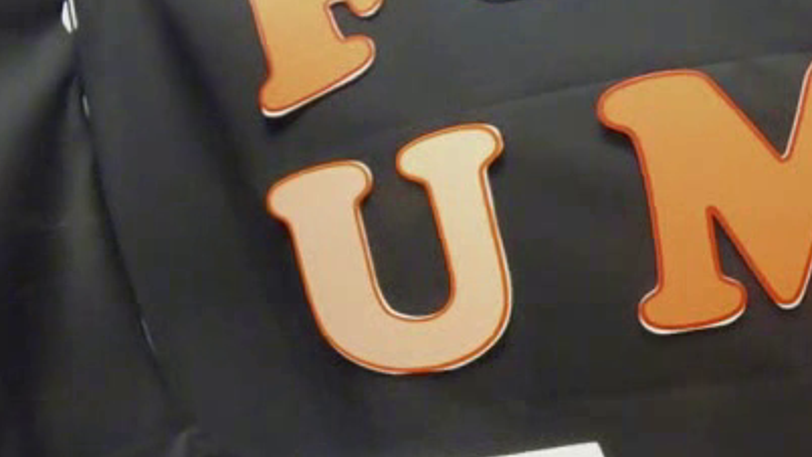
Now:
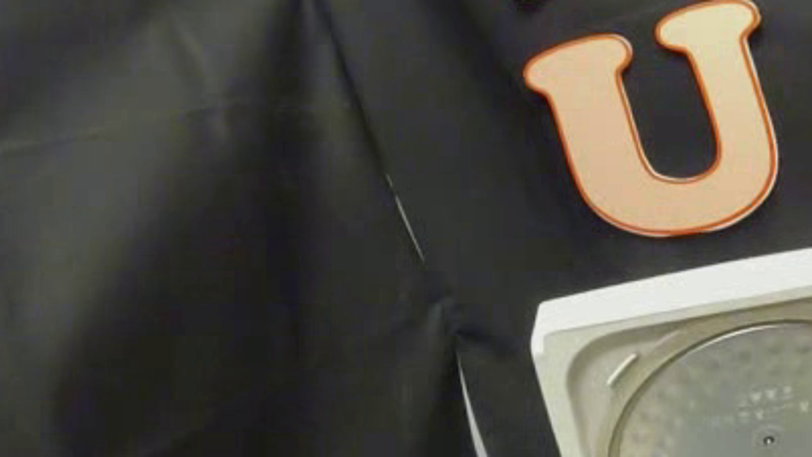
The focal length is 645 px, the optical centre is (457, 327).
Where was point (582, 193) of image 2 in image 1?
[320, 326]
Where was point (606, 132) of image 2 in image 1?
[344, 265]
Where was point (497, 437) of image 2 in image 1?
out of view
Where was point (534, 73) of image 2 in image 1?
[276, 199]
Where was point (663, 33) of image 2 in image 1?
[404, 161]
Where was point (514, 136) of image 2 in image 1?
[261, 260]
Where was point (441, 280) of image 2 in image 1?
[183, 402]
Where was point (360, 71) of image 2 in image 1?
[114, 181]
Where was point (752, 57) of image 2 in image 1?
[491, 189]
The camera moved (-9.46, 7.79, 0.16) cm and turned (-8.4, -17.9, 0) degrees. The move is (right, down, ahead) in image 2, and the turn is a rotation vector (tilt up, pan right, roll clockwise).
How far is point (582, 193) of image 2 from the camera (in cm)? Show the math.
Match in image 1: (320, 326)
Lens distortion: too large to triangulate
Depth ~ 89.2 cm
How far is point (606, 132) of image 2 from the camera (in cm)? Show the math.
Match in image 1: (344, 265)
Lens distortion: too large to triangulate
Depth ~ 83.5 cm
